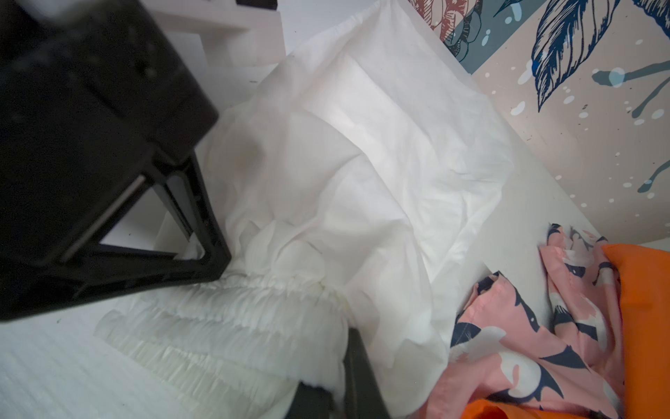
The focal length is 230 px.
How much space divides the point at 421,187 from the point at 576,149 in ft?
1.460

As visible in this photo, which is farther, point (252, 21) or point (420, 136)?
point (420, 136)

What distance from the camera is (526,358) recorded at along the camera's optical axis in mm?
225

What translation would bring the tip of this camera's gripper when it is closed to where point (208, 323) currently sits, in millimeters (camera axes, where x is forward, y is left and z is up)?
(15, 61, -1)

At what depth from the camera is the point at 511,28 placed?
434 mm

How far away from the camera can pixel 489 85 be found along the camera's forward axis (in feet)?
1.622

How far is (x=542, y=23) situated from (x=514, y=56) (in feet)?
0.174

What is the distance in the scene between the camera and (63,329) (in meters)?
0.118

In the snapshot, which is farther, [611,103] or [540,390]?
[611,103]

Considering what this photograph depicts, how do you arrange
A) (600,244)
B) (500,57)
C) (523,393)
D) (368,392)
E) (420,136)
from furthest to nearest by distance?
(500,57) → (600,244) → (420,136) → (523,393) → (368,392)

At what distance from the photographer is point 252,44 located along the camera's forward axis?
115 mm

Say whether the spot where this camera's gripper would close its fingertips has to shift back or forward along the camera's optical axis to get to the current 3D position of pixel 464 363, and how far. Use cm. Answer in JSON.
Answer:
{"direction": "forward", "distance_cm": 11.5}

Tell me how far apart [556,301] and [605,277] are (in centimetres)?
8.2

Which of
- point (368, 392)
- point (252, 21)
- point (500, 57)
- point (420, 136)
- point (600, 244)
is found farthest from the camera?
point (500, 57)

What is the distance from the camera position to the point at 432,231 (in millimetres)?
262

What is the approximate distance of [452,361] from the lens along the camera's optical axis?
0.213 meters

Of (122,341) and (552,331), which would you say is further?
(552,331)

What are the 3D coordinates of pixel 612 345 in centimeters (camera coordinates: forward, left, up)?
(28.3, -33.4, -15.6)

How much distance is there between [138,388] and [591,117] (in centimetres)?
71.3

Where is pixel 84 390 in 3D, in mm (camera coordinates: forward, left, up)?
(115, 123, -83)

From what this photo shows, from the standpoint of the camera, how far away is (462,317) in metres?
0.237

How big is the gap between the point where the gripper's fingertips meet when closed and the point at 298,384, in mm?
32

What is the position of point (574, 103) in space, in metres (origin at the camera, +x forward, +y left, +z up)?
(0.443, -0.453, 0.184)

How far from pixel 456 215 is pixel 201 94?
283 mm

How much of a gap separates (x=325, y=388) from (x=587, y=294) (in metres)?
0.444

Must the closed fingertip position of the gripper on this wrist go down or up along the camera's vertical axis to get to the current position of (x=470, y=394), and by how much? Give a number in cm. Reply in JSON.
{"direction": "down", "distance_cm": 9.0}

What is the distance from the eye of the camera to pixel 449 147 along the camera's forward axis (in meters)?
0.328
